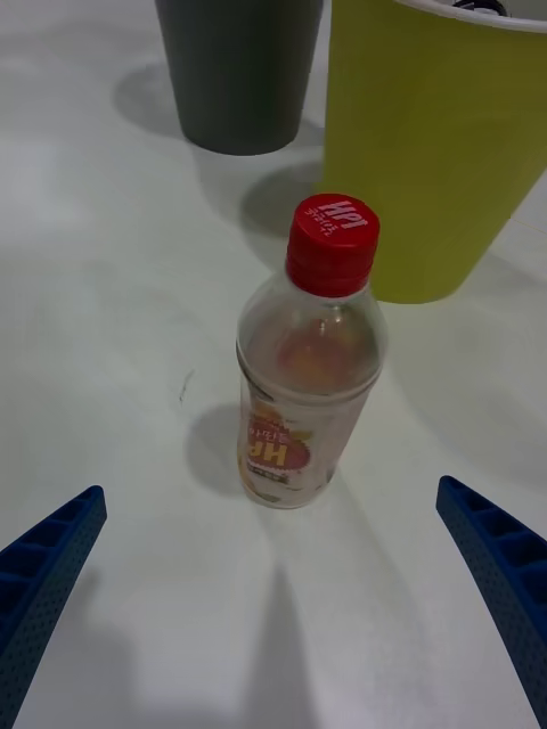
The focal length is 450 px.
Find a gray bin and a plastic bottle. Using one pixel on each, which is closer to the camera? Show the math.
Gray bin: pixel (239, 68), depth: about 45.9 cm
Plastic bottle: pixel (309, 365), depth: about 17.5 cm
Compare the depths: 17.5 < 45.9
Answer: plastic bottle
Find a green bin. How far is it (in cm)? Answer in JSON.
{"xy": [433, 149], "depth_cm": 28.9}
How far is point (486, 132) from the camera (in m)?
0.27
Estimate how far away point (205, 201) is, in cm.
49.5
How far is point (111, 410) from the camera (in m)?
0.34
